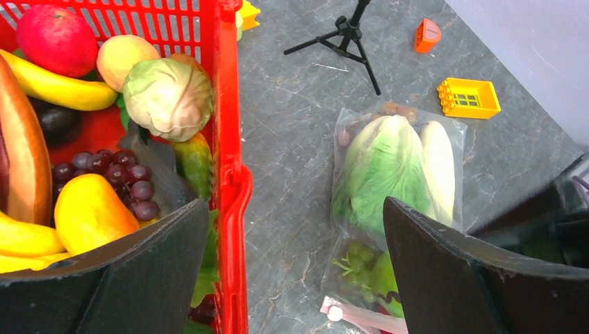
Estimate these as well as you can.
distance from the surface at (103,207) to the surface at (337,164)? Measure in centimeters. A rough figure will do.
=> approx. 32 cm
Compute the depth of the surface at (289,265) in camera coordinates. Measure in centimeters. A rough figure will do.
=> approx. 41 cm
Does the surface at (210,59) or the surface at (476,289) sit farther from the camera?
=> the surface at (210,59)
